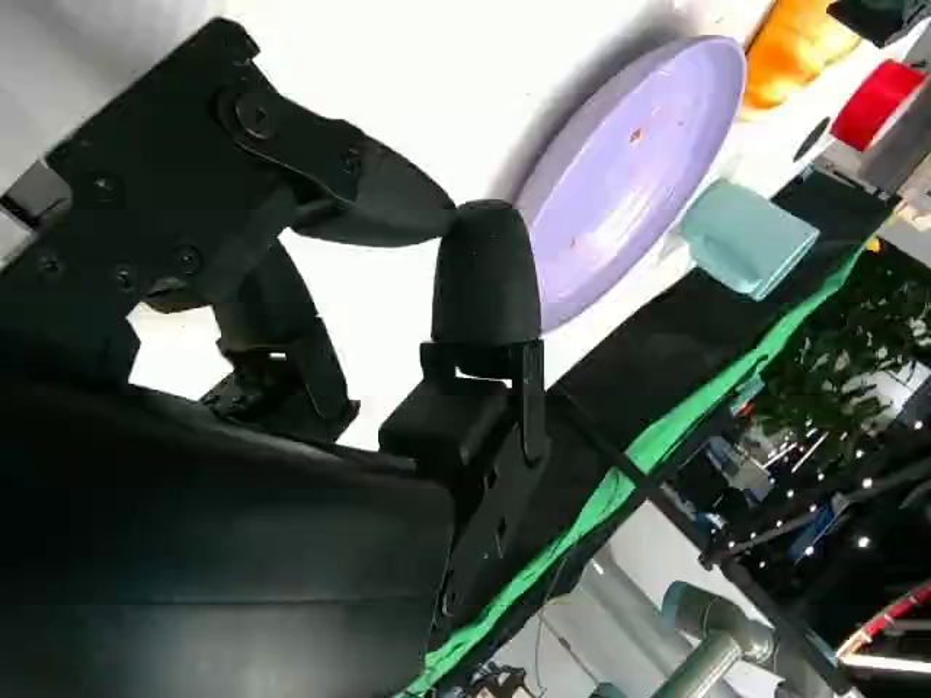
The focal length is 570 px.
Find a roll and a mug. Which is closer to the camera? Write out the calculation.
Roll: pixel (792, 45), depth ≈ 33.9 cm
Mug: pixel (745, 240), depth ≈ 48.3 cm
Comparison: 33.9 < 48.3
Answer: roll
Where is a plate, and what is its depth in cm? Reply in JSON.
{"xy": [640, 162], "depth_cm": 35.4}
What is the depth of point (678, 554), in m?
1.606
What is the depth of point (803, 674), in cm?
133.9
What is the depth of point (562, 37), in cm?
22.9
